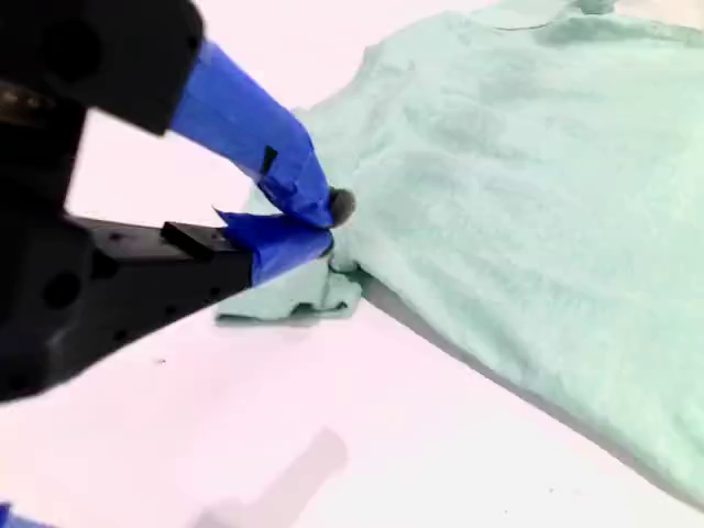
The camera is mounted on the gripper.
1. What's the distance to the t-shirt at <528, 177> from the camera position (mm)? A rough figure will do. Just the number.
153
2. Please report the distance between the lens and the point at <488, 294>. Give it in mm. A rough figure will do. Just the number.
140
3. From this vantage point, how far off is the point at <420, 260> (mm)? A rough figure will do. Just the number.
152
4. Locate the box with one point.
box not visible
